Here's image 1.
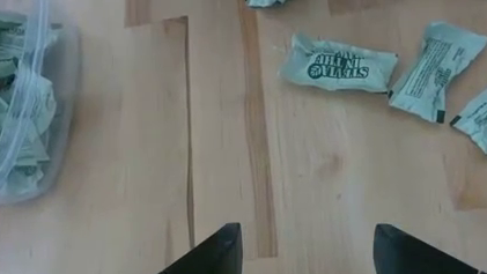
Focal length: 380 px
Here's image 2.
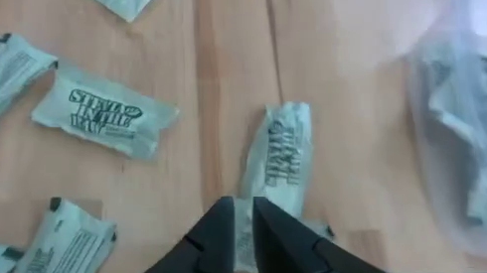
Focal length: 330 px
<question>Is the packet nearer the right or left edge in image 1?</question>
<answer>Right.</answer>
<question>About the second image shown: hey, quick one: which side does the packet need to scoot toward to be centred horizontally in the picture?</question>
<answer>Right.</answer>
